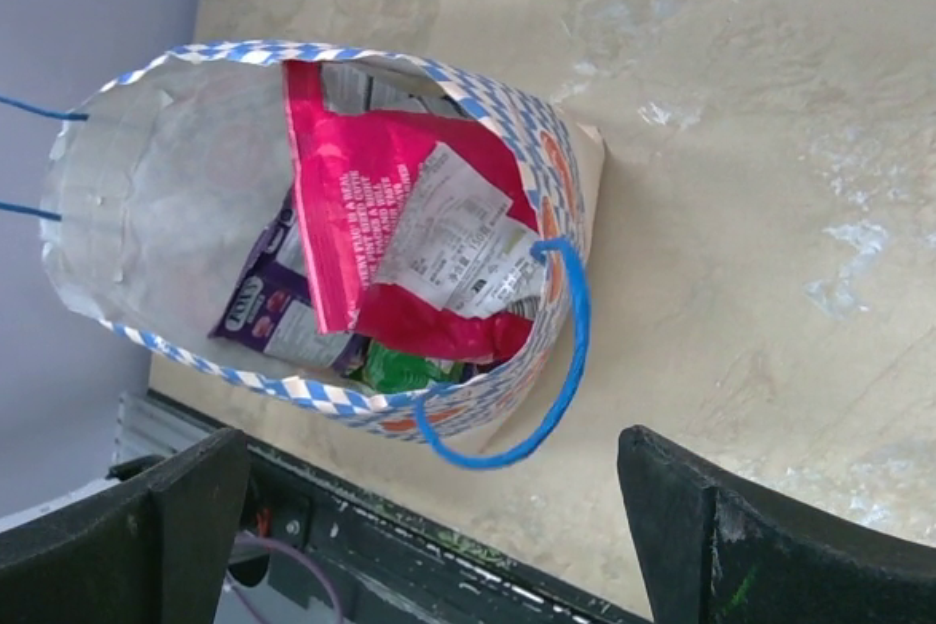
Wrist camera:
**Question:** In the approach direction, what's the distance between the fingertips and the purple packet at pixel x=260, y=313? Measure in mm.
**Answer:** 237 millimetres.

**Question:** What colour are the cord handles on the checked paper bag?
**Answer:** The bag's cord handles are blue.

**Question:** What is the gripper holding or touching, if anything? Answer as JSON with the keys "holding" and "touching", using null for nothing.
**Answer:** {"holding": null, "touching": null}

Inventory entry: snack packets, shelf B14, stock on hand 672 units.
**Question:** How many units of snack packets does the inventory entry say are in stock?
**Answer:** The entry says 672 units are in stock.

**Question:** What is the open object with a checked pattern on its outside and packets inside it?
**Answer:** It is a paper carrier bag.

